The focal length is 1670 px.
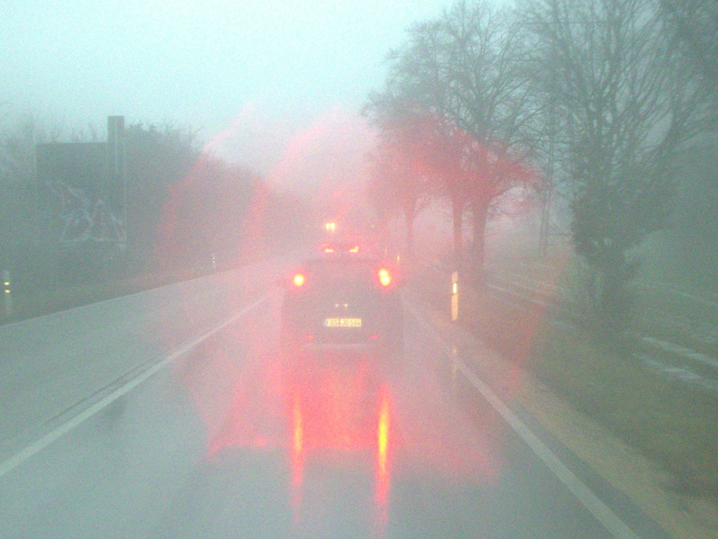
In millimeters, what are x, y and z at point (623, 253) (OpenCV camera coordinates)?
(5606, -331, 35527)

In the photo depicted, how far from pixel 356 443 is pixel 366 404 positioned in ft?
1.69

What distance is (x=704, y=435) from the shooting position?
13.4 metres

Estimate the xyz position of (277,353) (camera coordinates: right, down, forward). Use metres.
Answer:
(-1.03, 1.07, 21.33)

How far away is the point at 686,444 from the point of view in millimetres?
12768

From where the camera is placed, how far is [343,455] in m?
21.3

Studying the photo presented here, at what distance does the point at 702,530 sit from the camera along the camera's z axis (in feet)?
30.4

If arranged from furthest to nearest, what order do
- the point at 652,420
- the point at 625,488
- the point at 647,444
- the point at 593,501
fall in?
the point at 652,420 > the point at 647,444 > the point at 625,488 > the point at 593,501

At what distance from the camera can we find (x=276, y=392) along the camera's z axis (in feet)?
70.2

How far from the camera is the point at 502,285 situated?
33.9 metres

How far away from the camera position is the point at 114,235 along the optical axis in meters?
59.5

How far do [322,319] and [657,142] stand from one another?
14558 mm

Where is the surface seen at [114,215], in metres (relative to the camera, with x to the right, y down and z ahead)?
(-8.69, -1.92, 59.38)

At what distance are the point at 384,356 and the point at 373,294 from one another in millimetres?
804

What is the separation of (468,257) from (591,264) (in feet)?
10.8

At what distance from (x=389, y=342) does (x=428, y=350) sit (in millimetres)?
507

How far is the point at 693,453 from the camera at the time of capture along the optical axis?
1230 cm

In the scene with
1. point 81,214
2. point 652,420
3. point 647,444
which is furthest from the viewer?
point 81,214

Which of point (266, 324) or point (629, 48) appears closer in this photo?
point (266, 324)

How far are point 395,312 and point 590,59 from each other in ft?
44.5

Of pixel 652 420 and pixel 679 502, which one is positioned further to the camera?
pixel 652 420

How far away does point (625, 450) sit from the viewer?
13075mm

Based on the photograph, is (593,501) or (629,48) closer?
(593,501)
